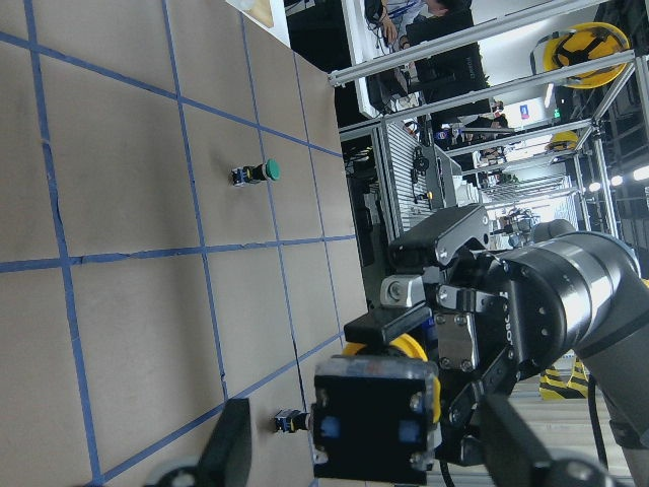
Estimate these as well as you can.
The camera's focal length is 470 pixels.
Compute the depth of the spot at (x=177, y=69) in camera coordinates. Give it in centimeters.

Its depth is about 74.5 centimeters.

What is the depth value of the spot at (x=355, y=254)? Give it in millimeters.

The depth is 1360 millimeters.

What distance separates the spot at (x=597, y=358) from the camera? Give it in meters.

Around 0.353 meters.

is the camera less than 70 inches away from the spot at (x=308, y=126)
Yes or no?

Yes

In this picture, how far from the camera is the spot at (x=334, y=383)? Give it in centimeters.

I'd estimate 17.4 centimeters.

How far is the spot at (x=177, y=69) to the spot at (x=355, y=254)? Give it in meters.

I'd say 0.756 meters.

